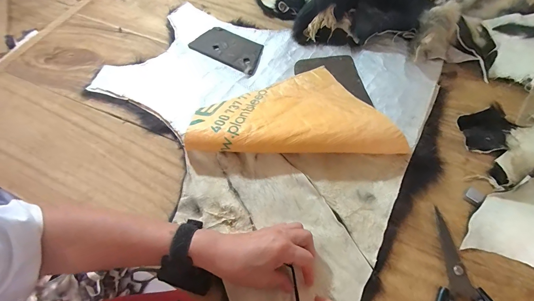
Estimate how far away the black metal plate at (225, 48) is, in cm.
62.0
